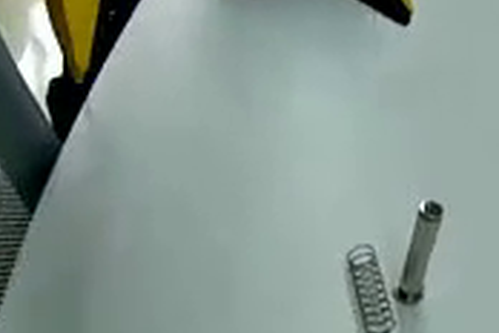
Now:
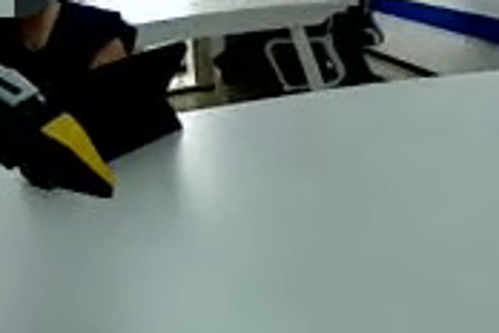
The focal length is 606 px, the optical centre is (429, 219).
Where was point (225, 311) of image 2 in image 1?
[413, 166]
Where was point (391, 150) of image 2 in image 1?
out of view
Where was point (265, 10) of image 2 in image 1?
out of view
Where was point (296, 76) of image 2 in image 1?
out of view
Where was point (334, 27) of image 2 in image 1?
out of view
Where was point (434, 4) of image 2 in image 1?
out of view
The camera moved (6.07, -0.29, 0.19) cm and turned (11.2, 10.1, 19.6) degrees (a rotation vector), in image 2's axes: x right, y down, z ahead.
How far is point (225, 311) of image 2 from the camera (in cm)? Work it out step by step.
Same point in image 1: (413, 166)
Lens distortion: too large to triangulate
Depth by eye ≈ 39.0 cm
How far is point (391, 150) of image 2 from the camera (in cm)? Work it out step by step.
Same point in image 1: out of view, so can't triangulate
Depth by eye ≈ 67.6 cm
